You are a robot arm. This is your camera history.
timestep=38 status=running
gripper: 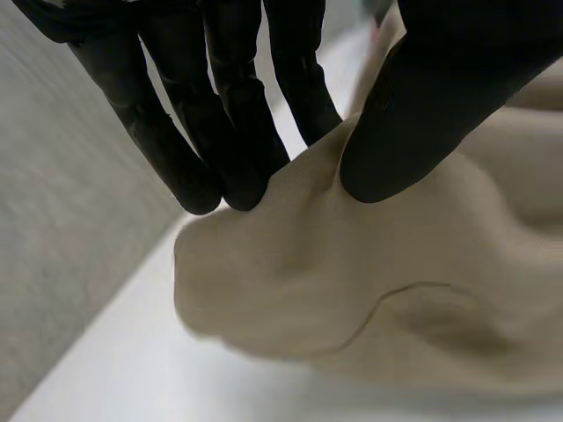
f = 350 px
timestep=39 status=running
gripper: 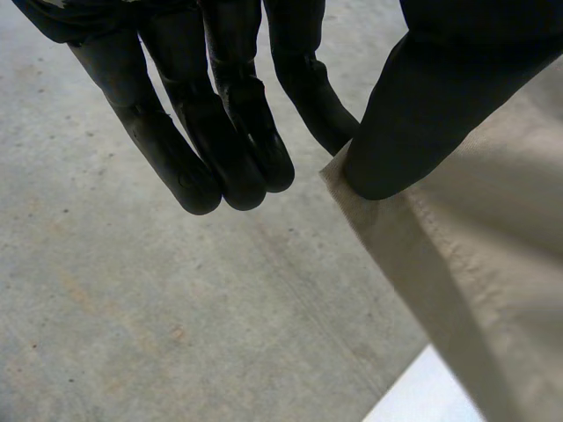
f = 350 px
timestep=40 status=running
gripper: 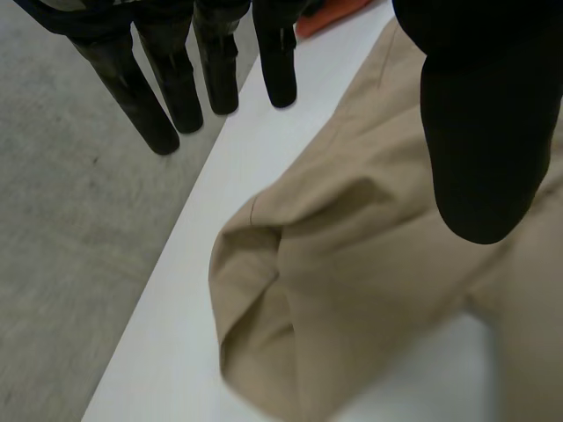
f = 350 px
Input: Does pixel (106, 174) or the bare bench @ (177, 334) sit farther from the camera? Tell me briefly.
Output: The more distant is pixel (106, 174).
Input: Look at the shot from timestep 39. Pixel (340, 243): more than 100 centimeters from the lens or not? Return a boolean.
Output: false
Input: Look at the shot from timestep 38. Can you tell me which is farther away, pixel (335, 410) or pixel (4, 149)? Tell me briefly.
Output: Pixel (4, 149) sits farther back.
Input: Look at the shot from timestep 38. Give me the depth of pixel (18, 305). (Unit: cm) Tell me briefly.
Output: That's 47.4 centimeters.
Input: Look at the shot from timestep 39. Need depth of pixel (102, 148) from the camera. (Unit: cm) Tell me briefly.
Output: 72.6 centimeters from the camera.
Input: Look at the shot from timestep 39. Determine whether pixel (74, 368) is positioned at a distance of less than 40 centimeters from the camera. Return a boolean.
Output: false
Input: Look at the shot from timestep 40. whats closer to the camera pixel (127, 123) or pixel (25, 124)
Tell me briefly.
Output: Pixel (25, 124) is nearer the lens.
